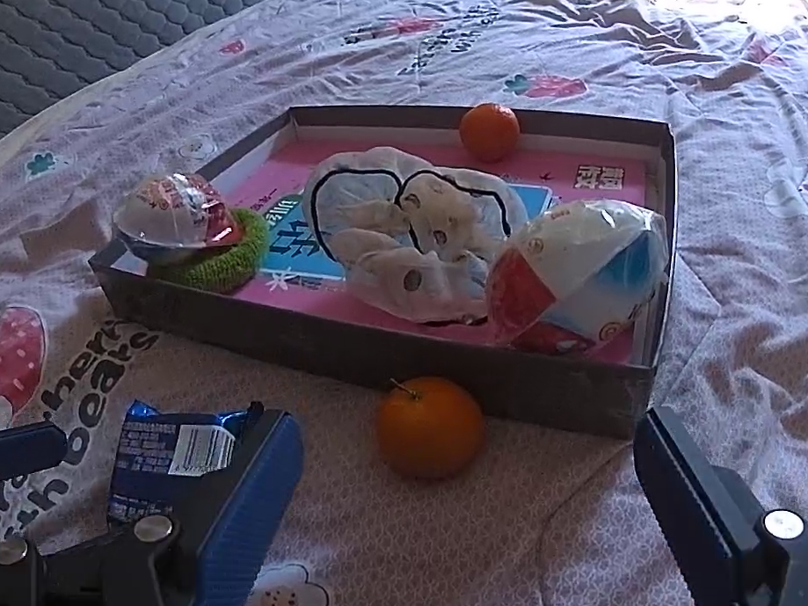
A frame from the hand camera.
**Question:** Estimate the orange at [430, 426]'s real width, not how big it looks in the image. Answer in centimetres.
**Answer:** Maybe 3.8 cm.

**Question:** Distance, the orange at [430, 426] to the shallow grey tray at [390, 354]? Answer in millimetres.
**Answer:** About 37 mm, straight-line.

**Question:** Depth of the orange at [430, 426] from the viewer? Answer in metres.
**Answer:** Looks like 0.175 m.

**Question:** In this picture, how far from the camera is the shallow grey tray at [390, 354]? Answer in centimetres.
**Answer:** About 20.0 cm.

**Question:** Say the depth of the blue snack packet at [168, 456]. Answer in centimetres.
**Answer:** Depth: 17.0 cm.

